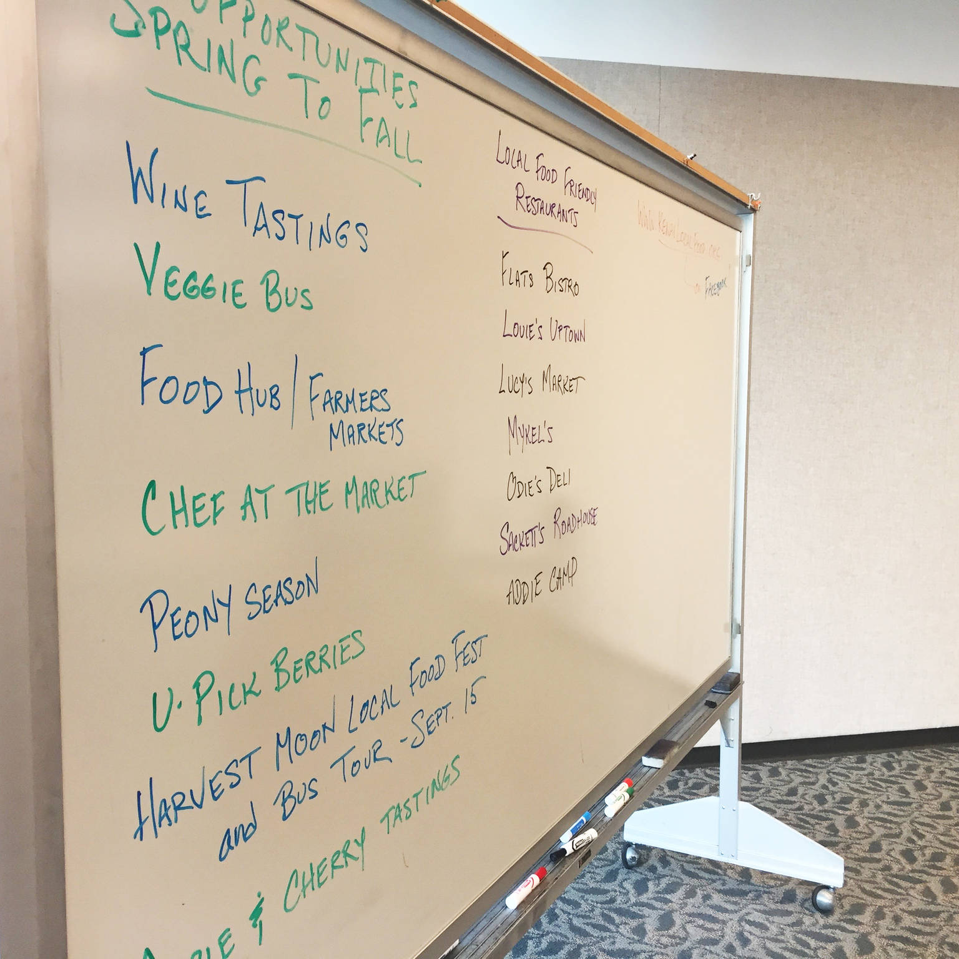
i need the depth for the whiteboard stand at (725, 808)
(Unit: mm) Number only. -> 2784
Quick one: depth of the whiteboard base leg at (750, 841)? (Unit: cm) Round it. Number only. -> 280
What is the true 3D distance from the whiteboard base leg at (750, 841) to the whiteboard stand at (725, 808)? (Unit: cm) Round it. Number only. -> 12
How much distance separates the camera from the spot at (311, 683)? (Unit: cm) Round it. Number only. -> 138
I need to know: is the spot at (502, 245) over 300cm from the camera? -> No
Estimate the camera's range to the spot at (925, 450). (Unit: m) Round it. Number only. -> 3.60
